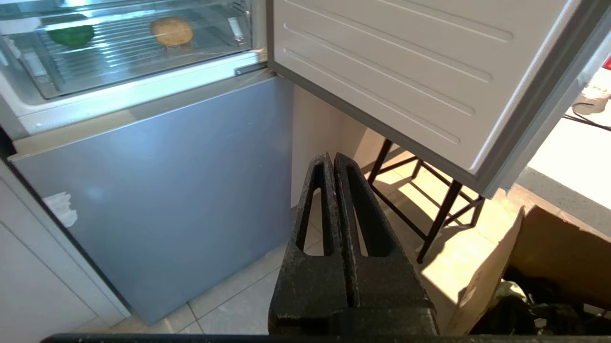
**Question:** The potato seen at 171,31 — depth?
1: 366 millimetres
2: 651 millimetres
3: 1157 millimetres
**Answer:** 2

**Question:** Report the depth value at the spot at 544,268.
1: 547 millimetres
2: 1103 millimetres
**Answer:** 2

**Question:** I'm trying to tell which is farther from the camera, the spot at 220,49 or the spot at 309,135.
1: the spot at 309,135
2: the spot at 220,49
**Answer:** 1

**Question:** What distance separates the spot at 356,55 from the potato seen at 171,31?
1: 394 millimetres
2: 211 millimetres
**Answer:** 1

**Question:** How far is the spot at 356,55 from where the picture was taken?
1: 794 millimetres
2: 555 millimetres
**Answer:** 2

